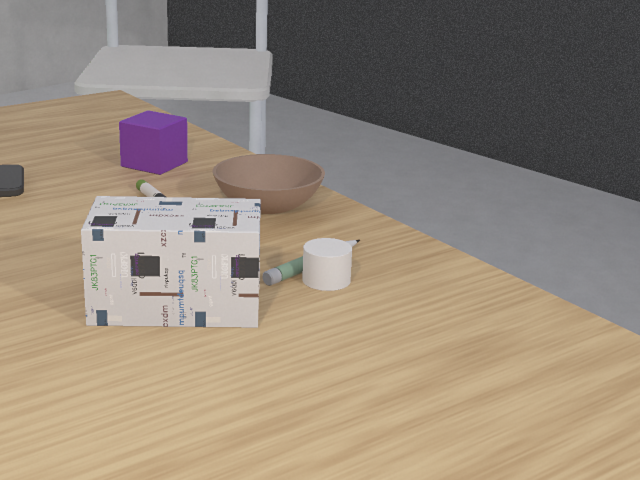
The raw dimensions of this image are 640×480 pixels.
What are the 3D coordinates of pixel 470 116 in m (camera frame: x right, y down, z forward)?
(0.492, -0.404, 3.494)

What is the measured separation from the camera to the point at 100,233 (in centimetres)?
72.7

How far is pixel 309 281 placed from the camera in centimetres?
82.4

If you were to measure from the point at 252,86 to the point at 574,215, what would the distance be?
3.611 ft

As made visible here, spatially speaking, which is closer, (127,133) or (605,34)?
(127,133)

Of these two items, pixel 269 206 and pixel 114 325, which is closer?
pixel 114 325

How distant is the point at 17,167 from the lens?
103.7 cm

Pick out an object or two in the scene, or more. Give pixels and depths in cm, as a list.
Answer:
- bowl [269, 177]: 101.8 cm
- box [172, 262]: 73.7 cm

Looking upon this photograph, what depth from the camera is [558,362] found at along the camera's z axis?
2.387 feet

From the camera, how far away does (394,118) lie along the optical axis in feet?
12.22

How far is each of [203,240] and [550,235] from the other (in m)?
2.25

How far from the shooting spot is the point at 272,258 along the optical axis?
34.43 inches

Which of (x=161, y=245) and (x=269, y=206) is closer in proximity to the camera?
(x=161, y=245)

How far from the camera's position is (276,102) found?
4026 millimetres

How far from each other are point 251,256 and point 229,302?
3.9cm

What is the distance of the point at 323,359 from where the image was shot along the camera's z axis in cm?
72.0

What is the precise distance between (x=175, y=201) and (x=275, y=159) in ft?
0.83

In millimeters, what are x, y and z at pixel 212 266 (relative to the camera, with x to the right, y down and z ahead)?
(-74, 18, 739)
